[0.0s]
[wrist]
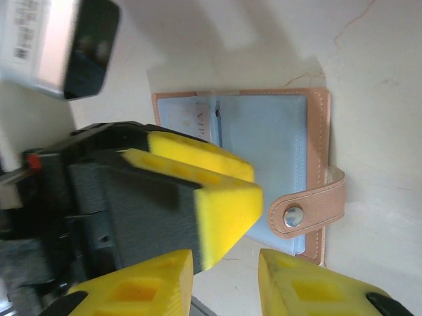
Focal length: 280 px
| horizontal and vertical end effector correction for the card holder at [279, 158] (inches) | right by 1.2 / up by 0.2 |
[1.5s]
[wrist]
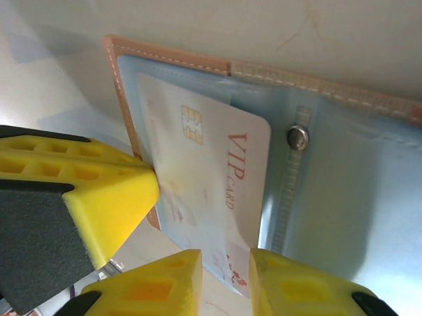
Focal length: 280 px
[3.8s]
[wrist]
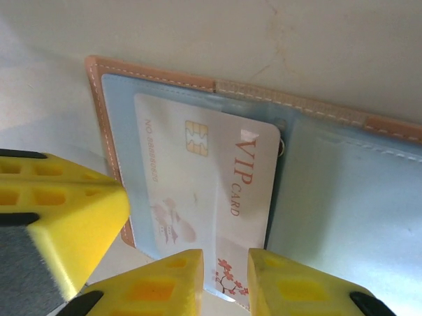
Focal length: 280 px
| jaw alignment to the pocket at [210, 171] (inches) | left by 0.2 / up by 0.9 |
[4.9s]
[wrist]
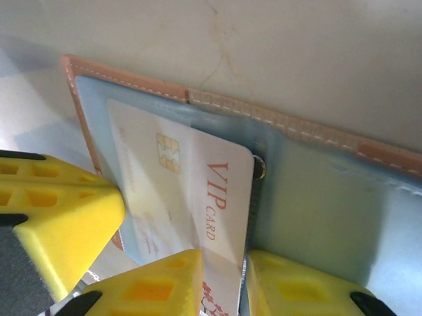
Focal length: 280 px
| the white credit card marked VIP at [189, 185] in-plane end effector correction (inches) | left by 0.5 / up by 1.0 |
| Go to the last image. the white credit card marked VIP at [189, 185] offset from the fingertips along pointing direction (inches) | 0.3 |
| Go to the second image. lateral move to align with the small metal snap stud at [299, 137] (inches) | right by 0.7 |
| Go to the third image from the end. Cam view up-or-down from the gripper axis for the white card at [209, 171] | up |
